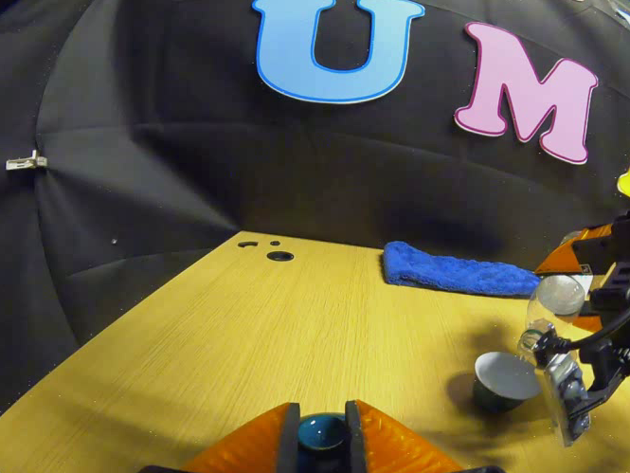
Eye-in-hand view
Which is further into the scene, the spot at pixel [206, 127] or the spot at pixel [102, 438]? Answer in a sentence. The spot at pixel [206, 127] lies farther out.
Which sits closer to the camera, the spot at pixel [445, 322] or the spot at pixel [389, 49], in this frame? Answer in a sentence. The spot at pixel [445, 322] is the nearer one.
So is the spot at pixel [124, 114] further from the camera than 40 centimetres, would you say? yes
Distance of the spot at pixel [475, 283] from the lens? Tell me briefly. Looks like 51.7 centimetres.
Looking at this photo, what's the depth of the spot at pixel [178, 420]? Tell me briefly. About 18.7 centimetres from the camera.
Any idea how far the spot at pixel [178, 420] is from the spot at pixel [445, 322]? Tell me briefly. Around 37.9 centimetres.
